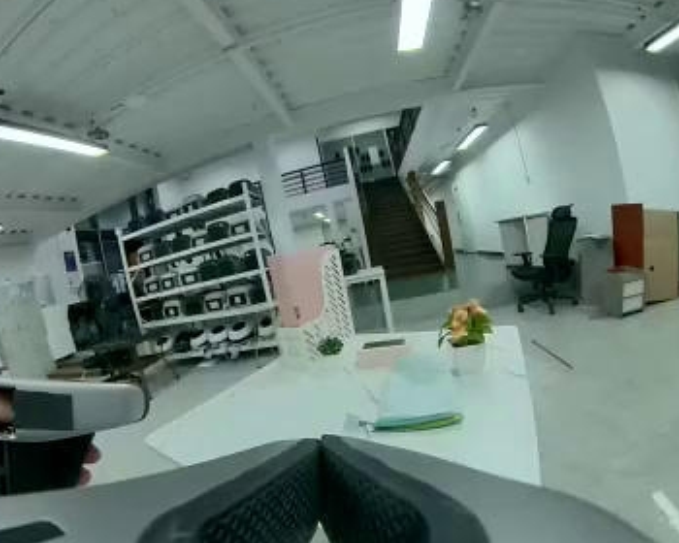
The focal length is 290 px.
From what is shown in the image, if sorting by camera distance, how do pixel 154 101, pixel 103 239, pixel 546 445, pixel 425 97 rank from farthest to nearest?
pixel 103 239 → pixel 425 97 → pixel 154 101 → pixel 546 445

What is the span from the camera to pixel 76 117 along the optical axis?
1944 mm

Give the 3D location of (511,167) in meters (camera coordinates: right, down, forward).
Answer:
(2.565, -1.571, 3.973)

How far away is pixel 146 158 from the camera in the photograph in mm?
3235

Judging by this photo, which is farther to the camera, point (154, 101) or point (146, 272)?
point (146, 272)

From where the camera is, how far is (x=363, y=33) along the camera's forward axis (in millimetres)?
2167

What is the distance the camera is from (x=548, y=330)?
7.251ft

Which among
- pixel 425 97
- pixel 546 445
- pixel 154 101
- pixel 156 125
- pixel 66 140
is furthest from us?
pixel 425 97

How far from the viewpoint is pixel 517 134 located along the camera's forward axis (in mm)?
3658

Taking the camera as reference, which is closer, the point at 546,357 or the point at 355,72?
the point at 546,357

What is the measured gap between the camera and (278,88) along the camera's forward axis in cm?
280.2

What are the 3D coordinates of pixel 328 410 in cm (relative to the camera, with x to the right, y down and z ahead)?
(-1.9, 27.0, 53.4)

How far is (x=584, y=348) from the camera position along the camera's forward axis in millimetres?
1748

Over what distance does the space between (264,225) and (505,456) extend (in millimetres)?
3412

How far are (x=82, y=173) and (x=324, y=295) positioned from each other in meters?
4.087

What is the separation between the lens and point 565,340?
1.958m

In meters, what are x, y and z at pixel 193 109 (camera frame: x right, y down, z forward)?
(-1.509, -1.725, 2.675)

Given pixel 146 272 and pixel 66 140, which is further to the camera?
pixel 146 272

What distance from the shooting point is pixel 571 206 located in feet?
8.779

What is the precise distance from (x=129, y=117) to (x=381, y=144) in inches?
145.30

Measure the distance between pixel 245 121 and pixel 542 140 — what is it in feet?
12.187

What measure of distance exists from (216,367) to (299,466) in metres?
3.461

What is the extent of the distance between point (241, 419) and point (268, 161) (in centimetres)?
345.2
